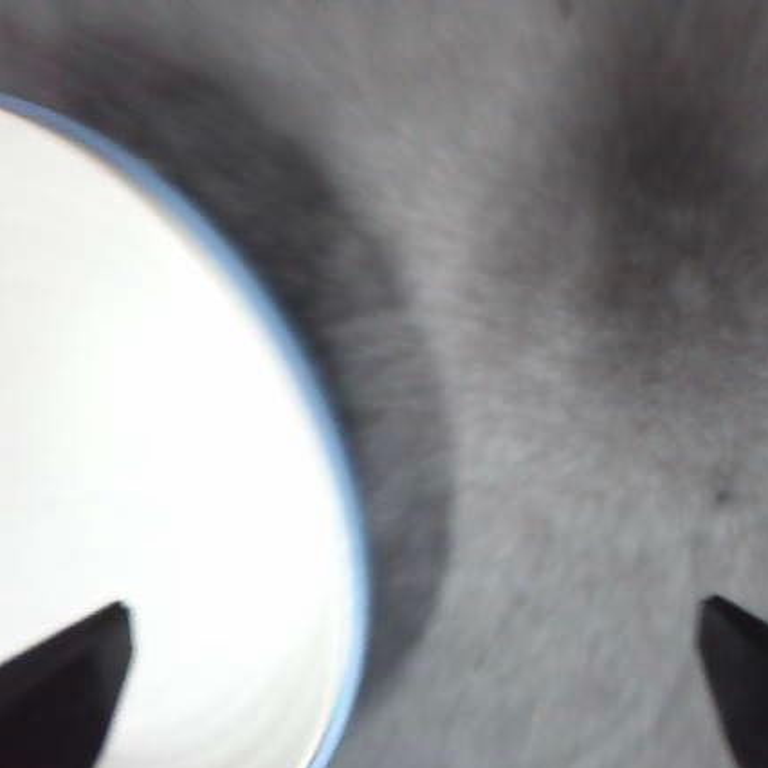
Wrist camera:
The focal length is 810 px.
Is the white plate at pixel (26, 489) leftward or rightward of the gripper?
left
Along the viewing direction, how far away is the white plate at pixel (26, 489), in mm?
233
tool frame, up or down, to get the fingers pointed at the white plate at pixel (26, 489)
down
